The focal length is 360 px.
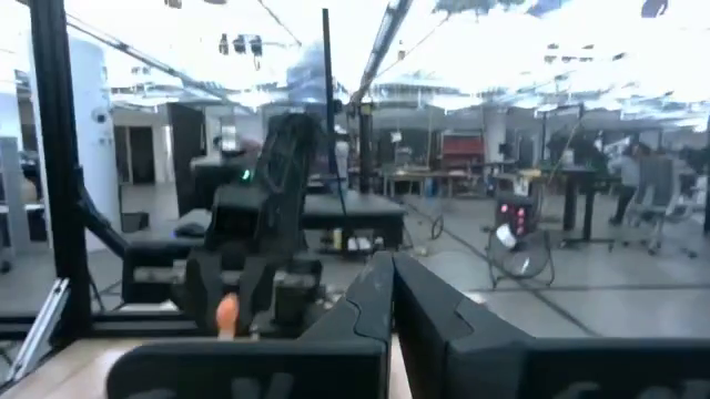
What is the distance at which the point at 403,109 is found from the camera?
13.925 feet

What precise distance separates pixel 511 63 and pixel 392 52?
4.521ft

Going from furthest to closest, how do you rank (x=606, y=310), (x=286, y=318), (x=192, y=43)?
(x=192, y=43) > (x=606, y=310) > (x=286, y=318)

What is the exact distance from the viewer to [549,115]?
13.672 ft

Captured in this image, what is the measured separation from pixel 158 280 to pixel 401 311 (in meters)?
0.32

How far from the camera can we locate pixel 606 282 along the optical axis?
3.08 m

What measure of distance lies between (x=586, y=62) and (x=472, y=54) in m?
1.26

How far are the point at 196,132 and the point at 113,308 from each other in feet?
12.56

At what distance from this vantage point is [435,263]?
140.75 inches

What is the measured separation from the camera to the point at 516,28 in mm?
4013

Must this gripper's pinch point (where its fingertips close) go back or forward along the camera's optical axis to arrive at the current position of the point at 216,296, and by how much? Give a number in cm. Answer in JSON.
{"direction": "forward", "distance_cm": 21.4}

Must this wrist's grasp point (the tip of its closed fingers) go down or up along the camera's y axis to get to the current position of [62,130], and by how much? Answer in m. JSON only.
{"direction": "up", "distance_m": 0.128}

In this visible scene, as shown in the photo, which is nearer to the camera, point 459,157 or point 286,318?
point 286,318

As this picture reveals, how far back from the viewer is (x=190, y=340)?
1.990ft

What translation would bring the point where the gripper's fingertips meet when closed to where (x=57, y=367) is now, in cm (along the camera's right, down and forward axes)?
(-44.9, 22.7, 41.6)

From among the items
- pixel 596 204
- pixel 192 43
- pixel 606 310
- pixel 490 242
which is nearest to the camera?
pixel 606 310

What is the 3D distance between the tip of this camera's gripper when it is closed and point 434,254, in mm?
3854

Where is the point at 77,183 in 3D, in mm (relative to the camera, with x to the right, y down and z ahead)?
(-447, -28, 574)

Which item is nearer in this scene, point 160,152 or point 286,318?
point 286,318

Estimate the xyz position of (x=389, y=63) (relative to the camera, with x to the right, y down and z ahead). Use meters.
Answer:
(0.389, -1.575, 4.144)

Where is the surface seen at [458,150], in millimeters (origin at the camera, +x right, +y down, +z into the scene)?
(1227, -604, 4319)

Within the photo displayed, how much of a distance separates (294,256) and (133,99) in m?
4.32

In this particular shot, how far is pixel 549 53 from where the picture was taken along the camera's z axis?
404.2cm

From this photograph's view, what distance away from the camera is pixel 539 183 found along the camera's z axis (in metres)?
4.28

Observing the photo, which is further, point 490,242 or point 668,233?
point 668,233

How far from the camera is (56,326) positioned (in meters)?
0.58

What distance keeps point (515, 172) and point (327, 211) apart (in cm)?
376.2
